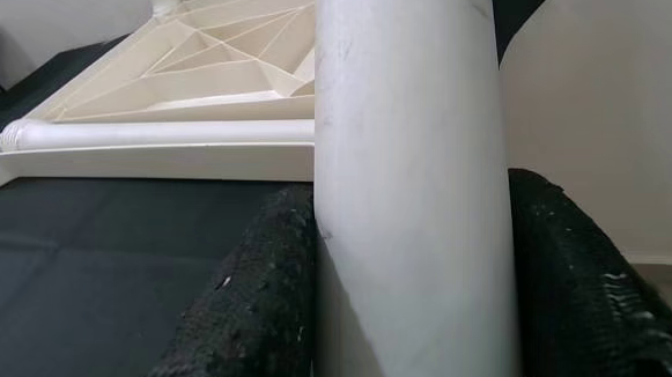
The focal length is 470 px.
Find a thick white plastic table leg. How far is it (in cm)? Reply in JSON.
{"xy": [418, 362], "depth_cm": 6.9}
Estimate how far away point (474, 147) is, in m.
0.08
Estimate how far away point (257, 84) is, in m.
0.44
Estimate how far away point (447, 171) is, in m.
0.07
